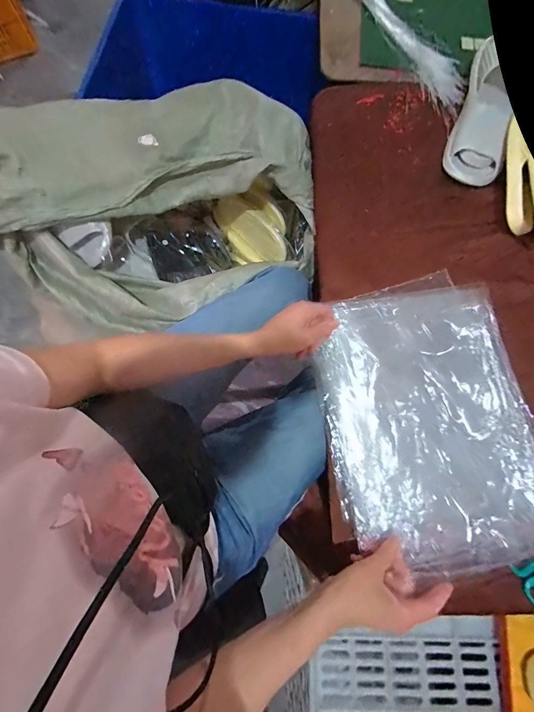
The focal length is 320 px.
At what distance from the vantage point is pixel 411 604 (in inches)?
17.31

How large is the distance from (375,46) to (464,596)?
1100 millimetres

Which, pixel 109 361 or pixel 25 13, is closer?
pixel 109 361

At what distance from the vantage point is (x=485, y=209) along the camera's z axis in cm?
63.5

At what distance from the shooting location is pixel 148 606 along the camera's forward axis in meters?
0.273

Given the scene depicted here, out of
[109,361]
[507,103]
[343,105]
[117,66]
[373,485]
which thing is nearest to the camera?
[109,361]

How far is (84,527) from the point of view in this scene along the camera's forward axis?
267 millimetres

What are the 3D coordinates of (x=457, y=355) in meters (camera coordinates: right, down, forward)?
(0.314, -0.005, 0.546)

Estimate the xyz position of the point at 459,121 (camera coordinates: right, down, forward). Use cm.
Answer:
(40.8, -50.3, 65.6)

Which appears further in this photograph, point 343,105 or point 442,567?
point 343,105

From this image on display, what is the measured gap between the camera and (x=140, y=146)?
627mm

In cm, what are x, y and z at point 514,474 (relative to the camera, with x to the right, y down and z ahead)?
(37.8, 17.7, 52.8)

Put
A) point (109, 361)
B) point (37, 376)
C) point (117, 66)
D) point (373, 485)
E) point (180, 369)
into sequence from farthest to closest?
point (117, 66) > point (373, 485) > point (180, 369) > point (109, 361) > point (37, 376)

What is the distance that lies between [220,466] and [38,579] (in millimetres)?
351

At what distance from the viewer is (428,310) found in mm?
562

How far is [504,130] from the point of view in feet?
2.004

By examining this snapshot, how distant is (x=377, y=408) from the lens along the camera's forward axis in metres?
0.533

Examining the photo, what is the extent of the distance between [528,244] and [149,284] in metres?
0.775

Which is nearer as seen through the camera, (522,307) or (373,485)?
(373,485)

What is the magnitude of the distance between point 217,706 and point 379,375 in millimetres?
452

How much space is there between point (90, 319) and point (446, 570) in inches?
29.89

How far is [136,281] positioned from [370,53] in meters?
0.767

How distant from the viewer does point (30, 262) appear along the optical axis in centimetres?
63.9
